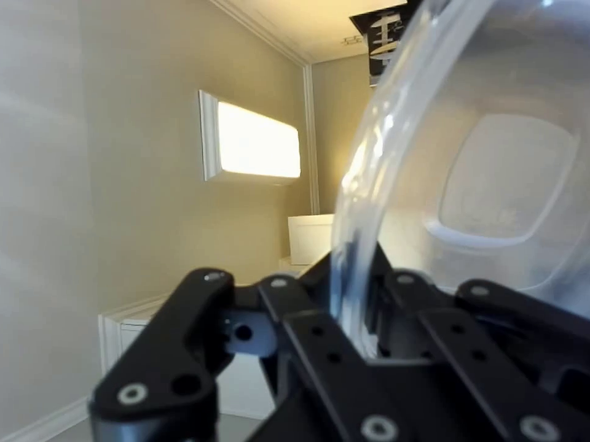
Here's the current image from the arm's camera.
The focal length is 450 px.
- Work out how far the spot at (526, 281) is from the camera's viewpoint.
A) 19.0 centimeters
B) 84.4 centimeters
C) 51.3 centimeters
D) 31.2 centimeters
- A
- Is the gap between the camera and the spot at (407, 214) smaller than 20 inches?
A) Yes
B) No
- A
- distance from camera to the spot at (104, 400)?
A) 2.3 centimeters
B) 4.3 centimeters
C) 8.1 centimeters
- C
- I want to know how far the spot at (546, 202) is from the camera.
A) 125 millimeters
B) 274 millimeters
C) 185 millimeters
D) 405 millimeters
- C
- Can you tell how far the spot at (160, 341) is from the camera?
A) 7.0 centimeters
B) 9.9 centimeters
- B
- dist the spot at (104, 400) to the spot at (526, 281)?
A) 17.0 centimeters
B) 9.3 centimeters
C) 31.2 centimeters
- A
